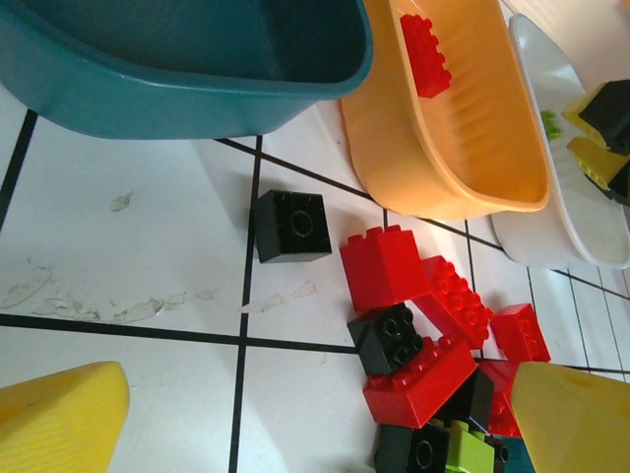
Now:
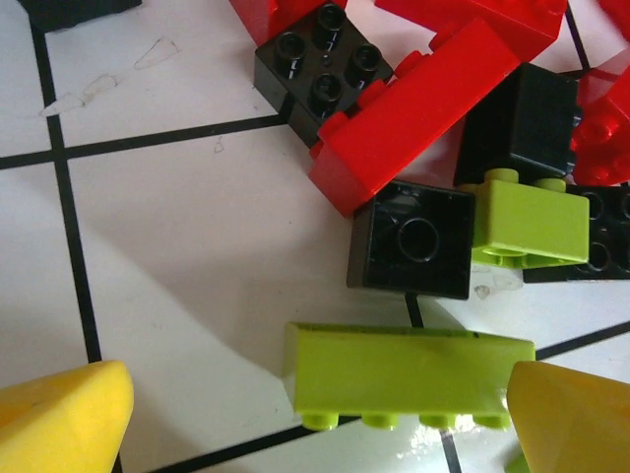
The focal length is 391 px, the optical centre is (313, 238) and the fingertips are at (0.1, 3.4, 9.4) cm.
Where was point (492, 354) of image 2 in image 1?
out of view
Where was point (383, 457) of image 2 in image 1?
out of view
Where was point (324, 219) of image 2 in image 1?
[365, 420]
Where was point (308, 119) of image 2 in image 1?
[382, 365]
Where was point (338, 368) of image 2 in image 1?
out of view
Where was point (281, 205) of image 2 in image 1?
[346, 406]
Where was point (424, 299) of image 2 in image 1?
out of view
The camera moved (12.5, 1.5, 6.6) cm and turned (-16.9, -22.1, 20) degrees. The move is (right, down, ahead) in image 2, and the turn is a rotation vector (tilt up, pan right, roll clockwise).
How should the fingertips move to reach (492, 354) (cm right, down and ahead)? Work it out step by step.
Match in image 1: out of view, so can't triangulate
Depth ≈ 10.5 cm
Right of the camera = (x - centre x) · depth / focal length = (492 - 313) · 10.5 / 391 = 4.8 cm
Down from the camera = (y - centre y) · depth / focal length = (354 - 238) · 10.5 / 391 = 3.1 cm
Offset = (right, down, depth) - fingertips = (4.8, 3.1, 10.5) - (0.1, 3.4, 9.4) = (4.7, -0.3, 1.1) cm
Would the fingertips close on that exact spot? maybe
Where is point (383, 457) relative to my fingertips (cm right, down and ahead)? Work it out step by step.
Match in image 1: out of view, so can't triangulate
Depth ≈ 12.2 cm
Right of the camera = (x - centre x) · depth / focal length = (383 - 313) · 12.2 / 391 = 2.2 cm
Down from the camera = (y - centre y) · depth / focal length = (457 - 238) · 12.2 / 391 = 6.8 cm
Offset = (right, down, depth) - fingertips = (2.2, 6.8, 12.2) - (0.1, 3.4, 9.4) = (2.1, 3.4, 2.8) cm
Would the fingertips close on that exact spot? no
